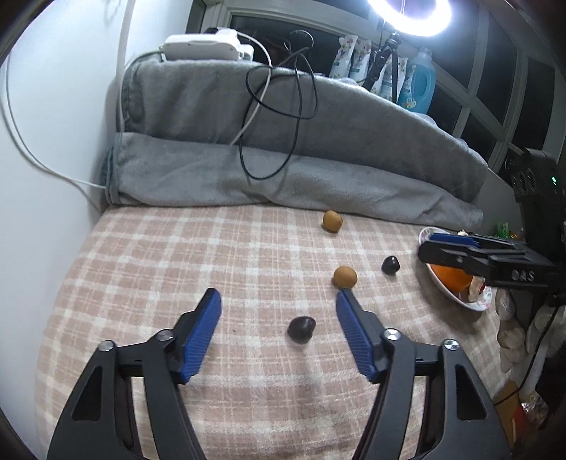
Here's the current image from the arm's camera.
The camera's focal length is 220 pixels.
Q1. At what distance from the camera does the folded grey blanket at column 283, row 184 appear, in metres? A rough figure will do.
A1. About 0.30 metres from the camera.

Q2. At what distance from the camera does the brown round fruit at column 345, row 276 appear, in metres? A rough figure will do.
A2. About 0.22 metres from the camera.

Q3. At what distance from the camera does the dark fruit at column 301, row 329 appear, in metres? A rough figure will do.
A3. About 0.17 metres from the camera.

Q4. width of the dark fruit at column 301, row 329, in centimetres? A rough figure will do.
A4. Approximately 2 centimetres.

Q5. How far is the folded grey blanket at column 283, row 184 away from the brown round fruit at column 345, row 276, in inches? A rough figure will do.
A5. Straight line: 6 inches.

